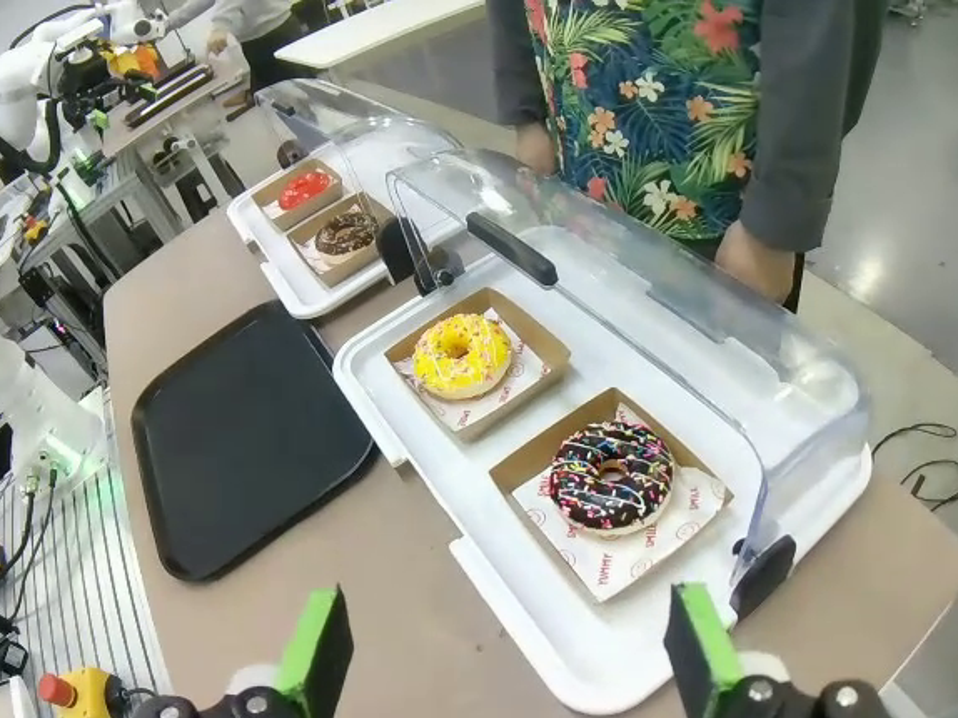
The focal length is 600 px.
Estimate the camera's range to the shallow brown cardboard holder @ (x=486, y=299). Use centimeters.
61 centimeters
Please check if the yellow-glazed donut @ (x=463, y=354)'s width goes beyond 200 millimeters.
nope
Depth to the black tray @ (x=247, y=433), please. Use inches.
24 inches
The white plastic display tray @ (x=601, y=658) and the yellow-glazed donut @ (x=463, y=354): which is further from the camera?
the yellow-glazed donut
